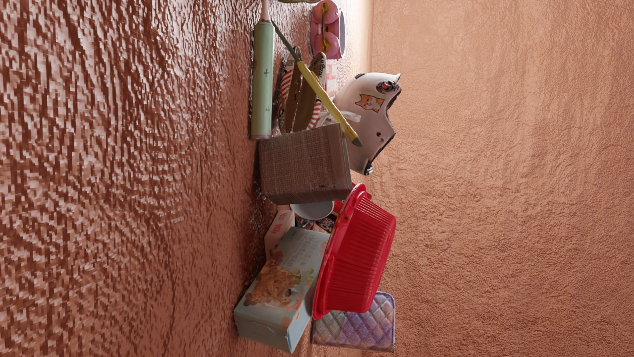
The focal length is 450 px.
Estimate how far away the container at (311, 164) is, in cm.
61.8
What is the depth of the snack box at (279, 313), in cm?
60.0
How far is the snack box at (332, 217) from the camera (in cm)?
90.9
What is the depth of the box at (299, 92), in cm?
71.4
